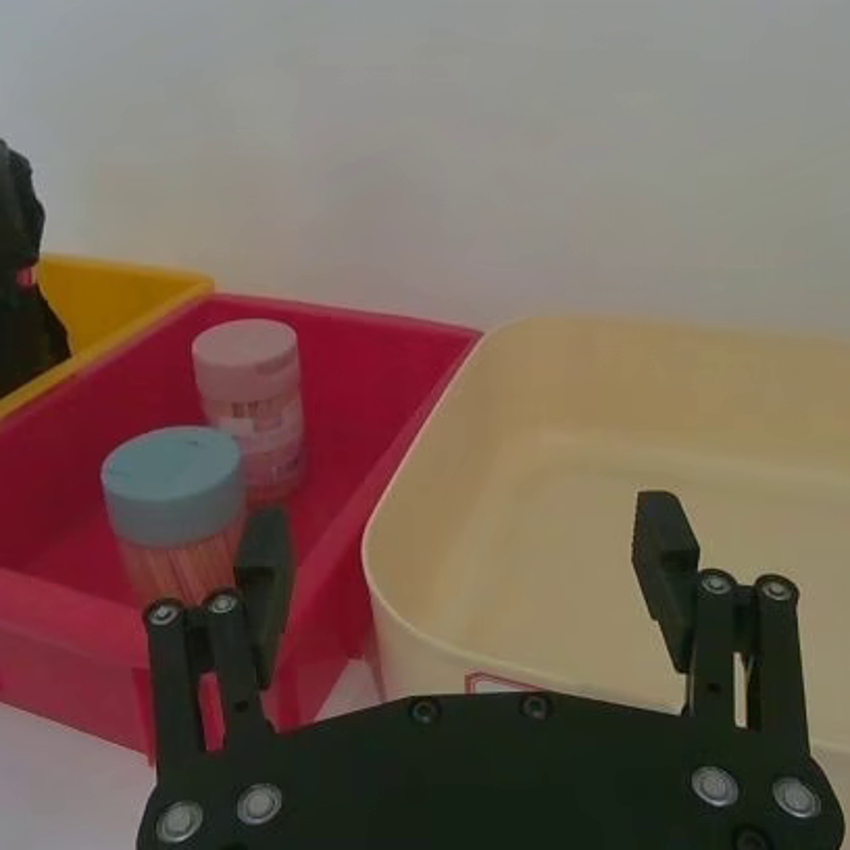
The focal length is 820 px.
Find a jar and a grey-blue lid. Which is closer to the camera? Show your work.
Jar: at (248, 365), depth ≈ 37.2 cm
Grey-blue lid: at (173, 484), depth ≈ 28.5 cm
Comparison: 28.5 < 37.2
Answer: grey-blue lid
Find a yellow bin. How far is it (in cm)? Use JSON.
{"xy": [105, 303], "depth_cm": 52.4}
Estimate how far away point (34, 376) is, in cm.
47.1
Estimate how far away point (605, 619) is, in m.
0.34
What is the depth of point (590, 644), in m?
0.33
